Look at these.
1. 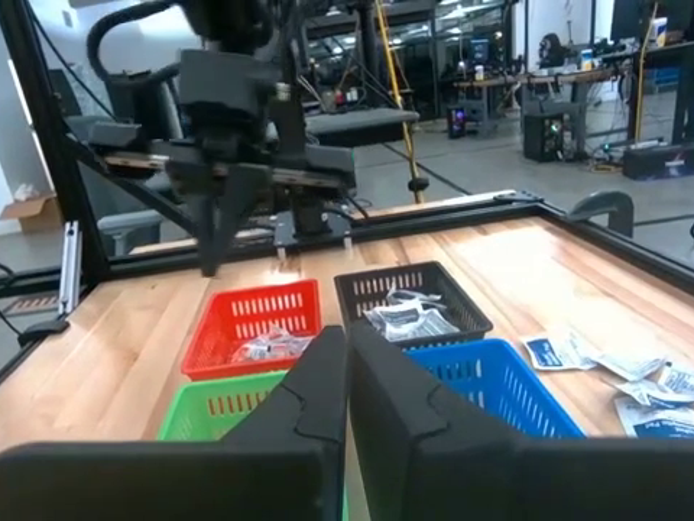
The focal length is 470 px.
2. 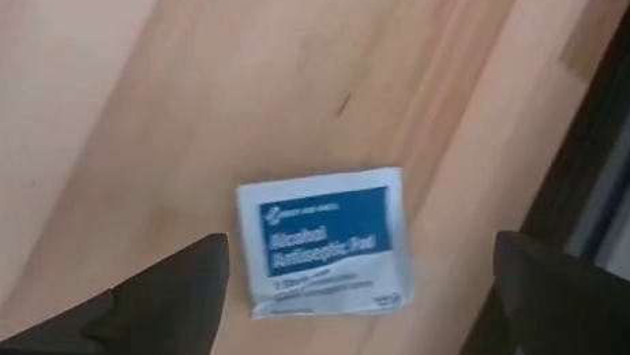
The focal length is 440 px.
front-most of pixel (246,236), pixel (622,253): pixel (246,236)
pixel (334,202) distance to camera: 0.13 meters
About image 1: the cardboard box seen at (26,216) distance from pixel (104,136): 5.12 meters
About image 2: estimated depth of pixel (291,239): 0.13 meters
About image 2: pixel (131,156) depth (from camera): 0.11 meters
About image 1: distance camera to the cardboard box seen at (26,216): 4.41 meters
